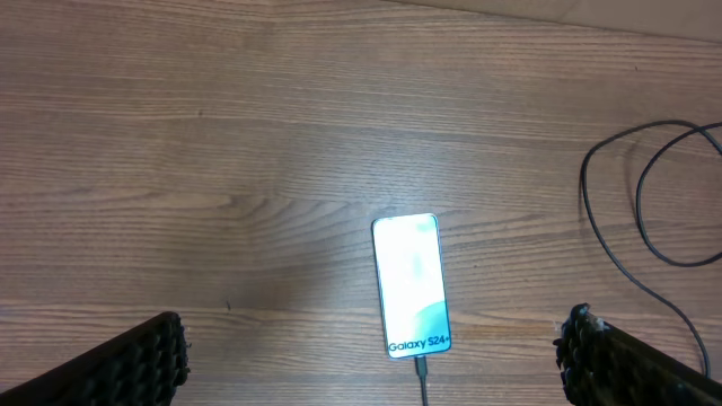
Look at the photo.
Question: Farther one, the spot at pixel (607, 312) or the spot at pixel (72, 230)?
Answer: spot at pixel (607, 312)

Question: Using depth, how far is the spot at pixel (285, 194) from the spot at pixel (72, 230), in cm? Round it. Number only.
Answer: 23

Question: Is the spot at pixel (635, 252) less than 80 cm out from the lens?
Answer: yes

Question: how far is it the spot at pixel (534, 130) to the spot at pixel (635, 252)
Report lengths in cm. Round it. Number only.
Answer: 21

